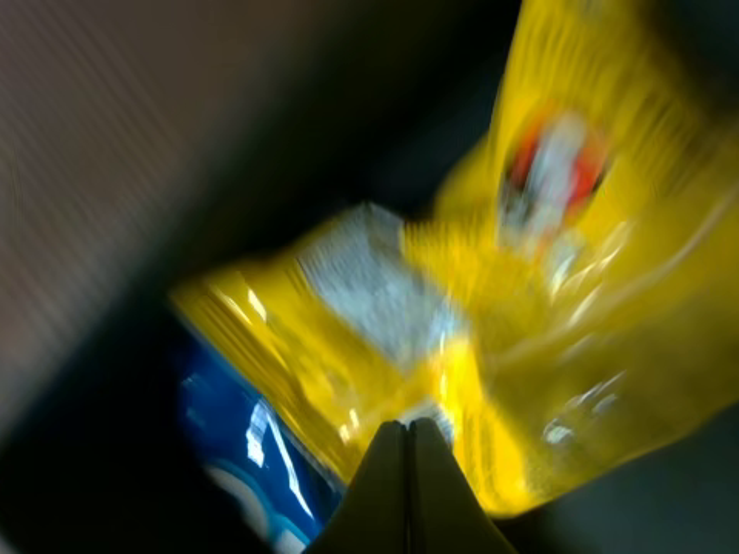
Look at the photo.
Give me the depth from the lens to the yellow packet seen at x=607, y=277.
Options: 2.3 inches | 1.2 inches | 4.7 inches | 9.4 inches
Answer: 4.7 inches
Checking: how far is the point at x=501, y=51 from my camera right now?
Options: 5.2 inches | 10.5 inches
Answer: 5.2 inches
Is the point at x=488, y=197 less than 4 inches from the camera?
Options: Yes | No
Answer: No
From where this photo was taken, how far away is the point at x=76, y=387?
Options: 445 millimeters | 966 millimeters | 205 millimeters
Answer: 205 millimeters
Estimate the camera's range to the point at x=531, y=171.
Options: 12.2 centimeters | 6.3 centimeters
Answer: 12.2 centimeters
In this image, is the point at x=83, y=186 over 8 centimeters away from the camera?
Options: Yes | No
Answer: Yes
